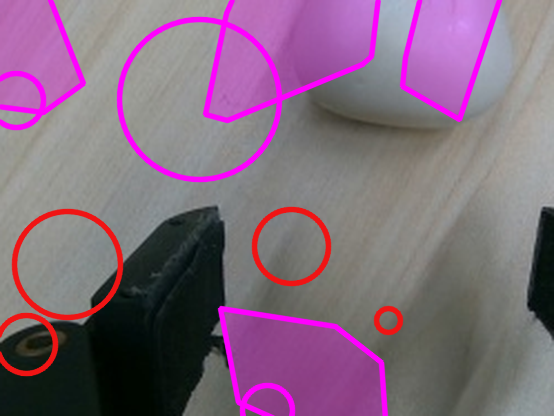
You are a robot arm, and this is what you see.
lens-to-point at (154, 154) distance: 5.5 inches
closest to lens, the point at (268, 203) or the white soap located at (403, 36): The white soap located at (403, 36)
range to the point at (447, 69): 4.0 inches
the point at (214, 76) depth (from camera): 5.5 inches
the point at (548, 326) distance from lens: 3.4 inches
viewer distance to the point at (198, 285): 3.3 inches
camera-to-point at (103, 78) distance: 5.7 inches
